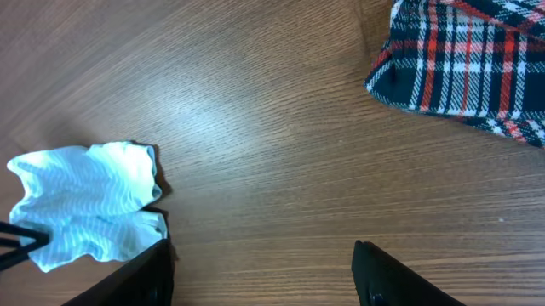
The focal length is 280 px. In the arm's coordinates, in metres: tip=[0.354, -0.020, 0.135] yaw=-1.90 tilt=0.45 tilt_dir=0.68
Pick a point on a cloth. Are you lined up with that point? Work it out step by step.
Cloth: pixel (89, 186)
Spot straight below the gripper: (338, 163)
Error right in the image ≈ -0.298 m
Error up in the image ≈ -0.056 m
Image right, in the arm's axes = (cos(yaw), sin(yaw)) = (cos(-1.90), sin(-1.90)) = (-0.323, -0.946)
Image up, in the arm's axes = (-sin(yaw), cos(yaw)) = (0.946, -0.323)
Move = error right × image right + error up × image up = -0.298 × (-0.323, -0.946) + (-0.056) × (0.946, -0.323) = (0.043, 0.300) m
New position = tip + move = (0.354, -0.020) + (0.043, 0.300) = (0.397, 0.280) m
Length of the move = √(0.043² + 0.300²) = 0.303 m
Lined up (within 0.02 m)? 0.303 ≥ 0.02, so no
